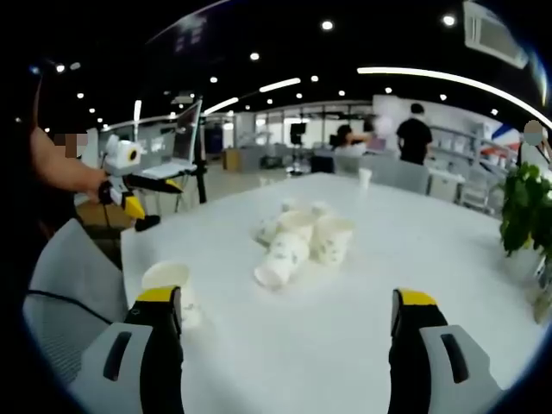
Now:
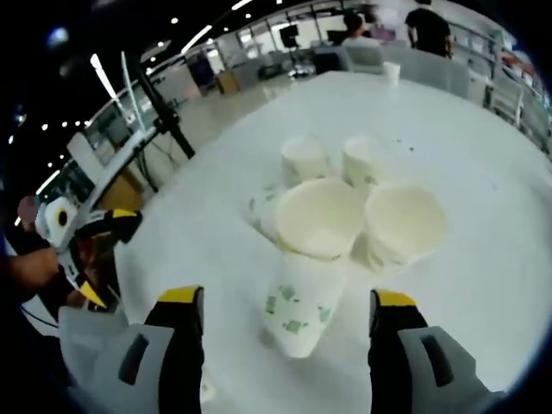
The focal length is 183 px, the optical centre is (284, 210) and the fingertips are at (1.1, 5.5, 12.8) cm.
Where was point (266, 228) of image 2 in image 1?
[267, 233]
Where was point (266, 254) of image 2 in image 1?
[260, 252]
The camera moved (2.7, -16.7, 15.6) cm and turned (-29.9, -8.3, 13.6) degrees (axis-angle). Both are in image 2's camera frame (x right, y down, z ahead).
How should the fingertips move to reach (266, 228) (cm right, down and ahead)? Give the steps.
Same point in image 1: (267, 233)
Lens distortion: small
With the camera's turn undone = (267, 233) rotated by (29.9, 8.3, -13.6) degrees = (288, 135)
Parallax in y = 135 − 228 = -93 px
Pixels from centre = 135 − 210 = -75 px
Depth = (focal length × move down − pixels from centre × move ahead) ÷ parallax = (183 × (-16.7) − (-75) × 15.6) ÷ (-93) = (-3056.1 − (-1170)) ÷ (-93) = -1886.1 ÷ (-93) = 20.3 cm
Right of the camera = (x − centre x) × depth ÷ focal length = (266 − 284) × 20.3 ÷ 183 = -2.0 cm
Down from the camera = (y − centre y) × depth ÷ focal length = (228 − 210) × 20.3 ÷ 183 = 2.0 cm
From the fingertips = (right, down, depth) − fingertips = (-2.0, 2.0, 20.3) − (1.1, 5.5, 12.8) = (-3.1, -3.5, 7.5) cm
Would closing now pinch that exact spot? no
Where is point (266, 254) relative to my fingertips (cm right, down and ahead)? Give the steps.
Same point in image 1: (260, 252)
Lens distortion: small
With the camera's turn undone = (260, 252) rotated by (29.9, 8.3, -13.6) degrees = (286, 156)
Parallax in y = 156 − 254 = -98 px
Pixels from centre = 156 − 210 = -54 px
Depth = (focal length × move down − pixels from centre × move ahead) ÷ parallax = (183 × (-16.7) − (-54) × 15.6) ÷ (-98) = (-3056.1 − (-842.4)) ÷ (-98) = -2213.7 ÷ (-98) = 22.6 cm
Right of the camera ≈ -2.2 cm
Down from the camera ≈ 5.7 cm
From the fingertips = (right, down, depth) − fingertips = (-2.2, 5.7, 22.6) − (1.1, 5.5, 12.8) = (-3.3, 0.2, 9.8) cm
Would closing now pinch that exact spot? no
